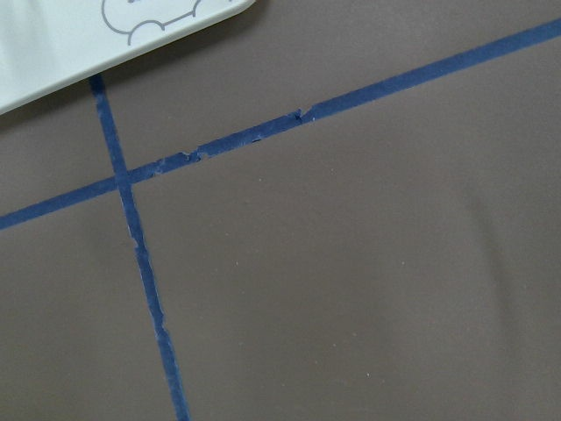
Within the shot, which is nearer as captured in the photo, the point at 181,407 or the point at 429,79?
the point at 429,79

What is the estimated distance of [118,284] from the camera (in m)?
0.282

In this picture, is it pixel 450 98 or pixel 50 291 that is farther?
pixel 50 291

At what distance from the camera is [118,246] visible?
28.3 centimetres

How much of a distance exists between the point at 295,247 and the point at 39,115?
214mm

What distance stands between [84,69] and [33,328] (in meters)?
0.189

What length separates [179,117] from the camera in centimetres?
27.8

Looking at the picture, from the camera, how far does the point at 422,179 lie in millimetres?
247

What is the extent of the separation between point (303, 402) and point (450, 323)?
103 mm

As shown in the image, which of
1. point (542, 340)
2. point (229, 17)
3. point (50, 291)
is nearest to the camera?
point (542, 340)

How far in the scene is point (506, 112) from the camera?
239mm

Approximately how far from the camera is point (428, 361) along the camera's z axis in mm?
243

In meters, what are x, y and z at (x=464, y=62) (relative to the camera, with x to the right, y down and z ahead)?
(0.110, -0.089, 0.245)

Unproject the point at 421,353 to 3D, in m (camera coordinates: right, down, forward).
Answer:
(0.084, 0.087, 0.244)

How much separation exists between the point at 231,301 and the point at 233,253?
1.25 inches

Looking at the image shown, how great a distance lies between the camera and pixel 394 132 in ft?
0.823

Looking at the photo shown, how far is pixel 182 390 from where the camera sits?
0.888 feet

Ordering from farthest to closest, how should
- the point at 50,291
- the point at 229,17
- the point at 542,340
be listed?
the point at 50,291
the point at 229,17
the point at 542,340

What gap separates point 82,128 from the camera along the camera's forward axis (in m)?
0.291

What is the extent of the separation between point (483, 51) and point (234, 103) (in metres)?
0.157

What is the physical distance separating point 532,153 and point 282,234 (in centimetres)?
15.6

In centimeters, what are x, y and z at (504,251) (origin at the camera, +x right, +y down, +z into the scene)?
(13.1, 2.5, 23.7)

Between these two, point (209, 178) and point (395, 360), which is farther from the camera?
point (209, 178)
